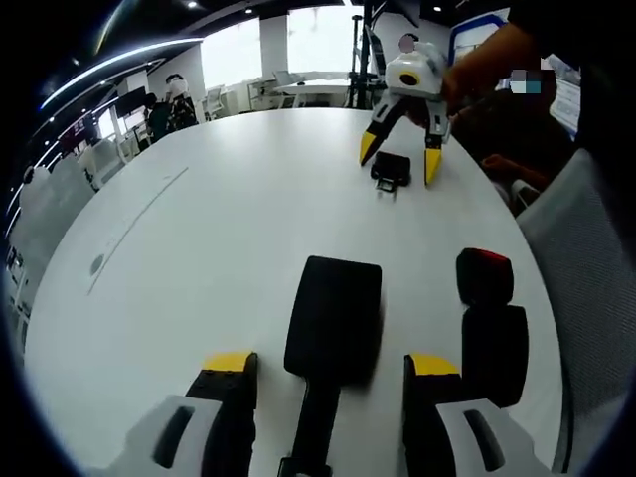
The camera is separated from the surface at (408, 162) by 0.241 meters.
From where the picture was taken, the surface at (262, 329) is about 0.136 meters away.
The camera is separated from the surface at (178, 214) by 0.226 meters.
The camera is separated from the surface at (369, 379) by 0.114 meters.
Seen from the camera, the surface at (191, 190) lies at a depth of 0.263 meters.
